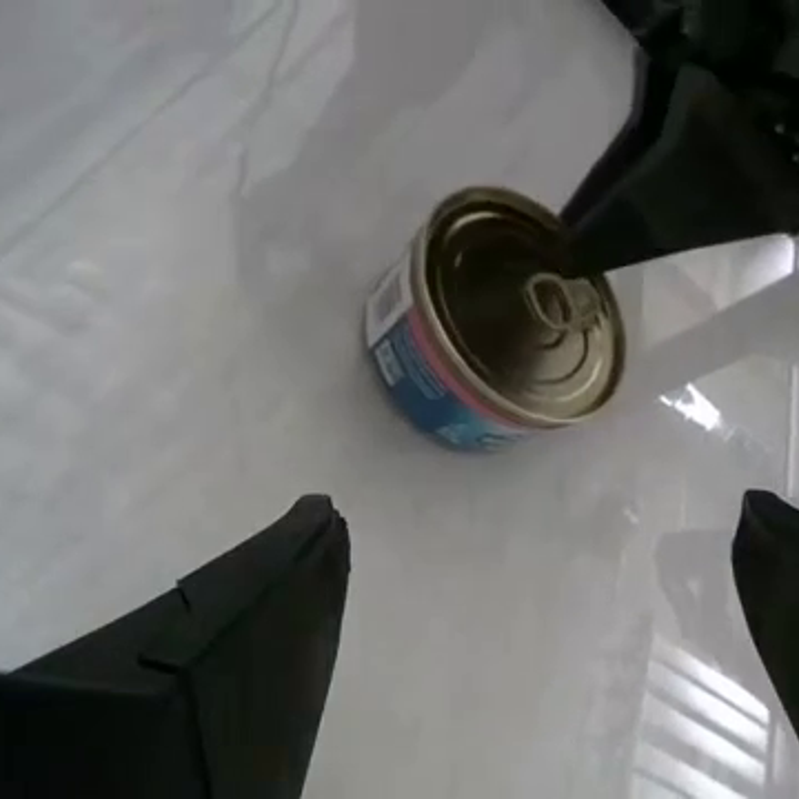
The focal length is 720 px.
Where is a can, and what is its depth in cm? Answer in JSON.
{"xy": [493, 331], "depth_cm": 22.0}
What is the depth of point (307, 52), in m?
0.277
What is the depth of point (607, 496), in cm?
28.6
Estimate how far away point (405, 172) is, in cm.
28.5
